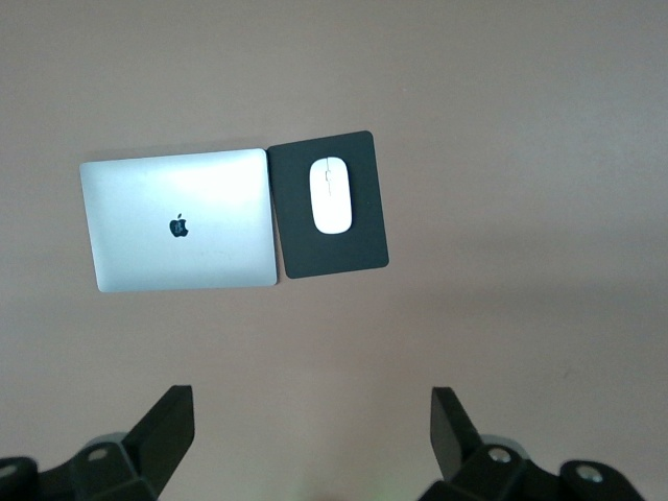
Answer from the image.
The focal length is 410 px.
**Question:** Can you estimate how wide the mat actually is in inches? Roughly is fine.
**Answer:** 6 inches.

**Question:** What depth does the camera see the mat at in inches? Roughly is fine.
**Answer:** 25 inches.

